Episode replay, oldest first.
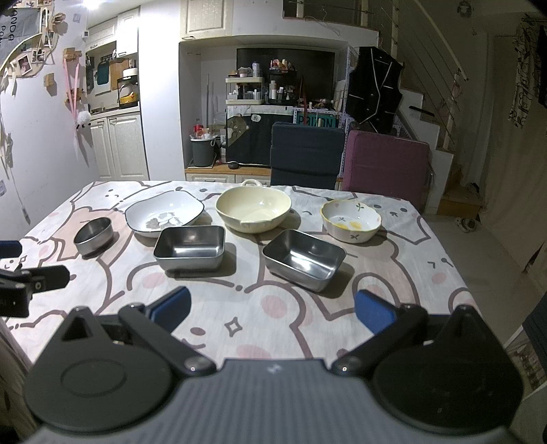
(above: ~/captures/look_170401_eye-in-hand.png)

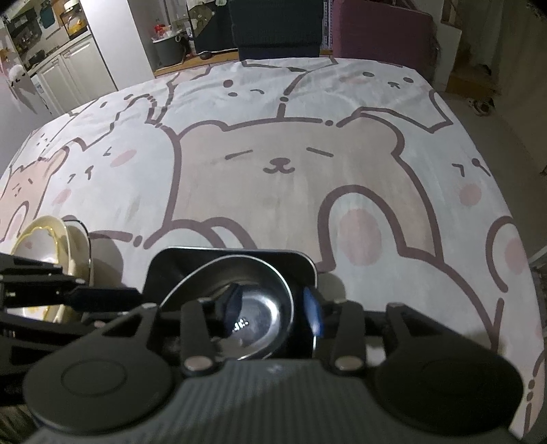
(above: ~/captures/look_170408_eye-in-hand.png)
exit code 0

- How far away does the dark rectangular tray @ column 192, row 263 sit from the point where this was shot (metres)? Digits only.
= 0.20
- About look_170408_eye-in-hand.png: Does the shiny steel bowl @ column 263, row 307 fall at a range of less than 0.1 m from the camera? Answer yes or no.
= No.
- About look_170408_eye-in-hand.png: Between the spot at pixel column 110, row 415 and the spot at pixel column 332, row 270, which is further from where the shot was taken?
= spot at pixel column 332, row 270
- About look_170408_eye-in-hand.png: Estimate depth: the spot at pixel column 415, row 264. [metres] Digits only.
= 0.22
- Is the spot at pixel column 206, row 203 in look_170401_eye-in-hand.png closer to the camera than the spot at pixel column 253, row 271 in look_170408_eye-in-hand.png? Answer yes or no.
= No.
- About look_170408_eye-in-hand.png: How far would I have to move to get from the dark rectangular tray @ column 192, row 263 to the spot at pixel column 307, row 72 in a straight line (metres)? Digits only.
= 0.43
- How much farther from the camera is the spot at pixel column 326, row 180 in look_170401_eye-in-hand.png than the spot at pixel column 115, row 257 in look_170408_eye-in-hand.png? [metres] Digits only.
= 1.10
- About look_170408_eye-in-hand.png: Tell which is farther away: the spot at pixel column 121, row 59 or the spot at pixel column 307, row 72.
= spot at pixel column 121, row 59
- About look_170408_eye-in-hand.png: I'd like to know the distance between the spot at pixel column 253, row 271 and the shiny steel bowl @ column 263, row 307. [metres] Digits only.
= 0.04
